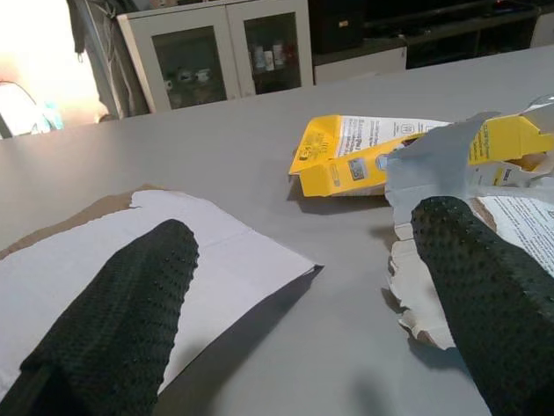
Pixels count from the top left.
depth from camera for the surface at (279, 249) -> 9.6 inches
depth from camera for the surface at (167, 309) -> 3.2 inches
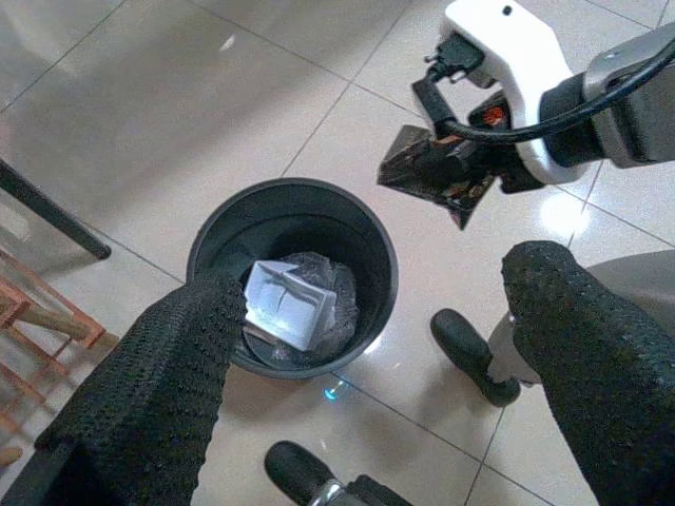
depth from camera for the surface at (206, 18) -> 35.4 inches
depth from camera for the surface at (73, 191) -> 30.6 inches
